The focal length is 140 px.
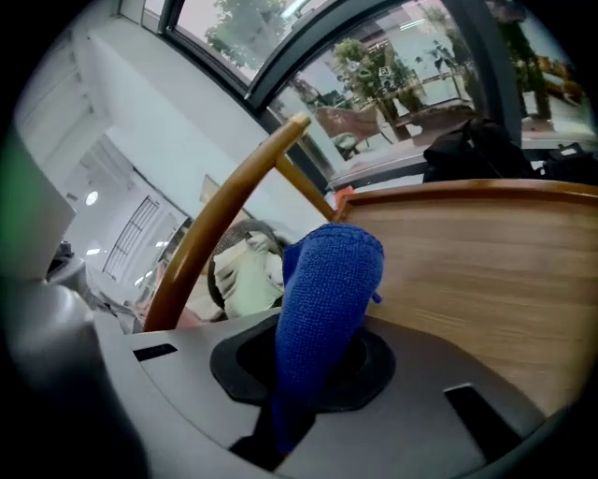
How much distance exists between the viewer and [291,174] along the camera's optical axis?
0.508ft

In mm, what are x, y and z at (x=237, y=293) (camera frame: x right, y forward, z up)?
(-316, 602, -263)

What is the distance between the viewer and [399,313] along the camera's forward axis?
90 millimetres

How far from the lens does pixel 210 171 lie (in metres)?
0.629

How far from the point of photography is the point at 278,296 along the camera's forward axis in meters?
0.536

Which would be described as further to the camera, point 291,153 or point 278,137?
point 291,153

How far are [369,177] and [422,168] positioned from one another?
0.244 metres

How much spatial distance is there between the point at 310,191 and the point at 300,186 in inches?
0.58

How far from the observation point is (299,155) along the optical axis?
0.700m

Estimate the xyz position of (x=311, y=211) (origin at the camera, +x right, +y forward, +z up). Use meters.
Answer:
(0.038, 0.790, 0.146)

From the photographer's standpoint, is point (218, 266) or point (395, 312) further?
point (218, 266)

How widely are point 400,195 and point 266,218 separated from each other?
774mm

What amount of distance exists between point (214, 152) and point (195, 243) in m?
0.604

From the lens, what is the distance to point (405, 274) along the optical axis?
0.103m

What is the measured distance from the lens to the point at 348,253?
2.18 inches

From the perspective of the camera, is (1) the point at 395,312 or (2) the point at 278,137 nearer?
(1) the point at 395,312

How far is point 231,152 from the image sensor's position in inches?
19.25

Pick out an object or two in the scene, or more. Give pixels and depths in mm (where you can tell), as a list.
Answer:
- cloth (330, 280): 54 mm
- wood grain (485, 272)
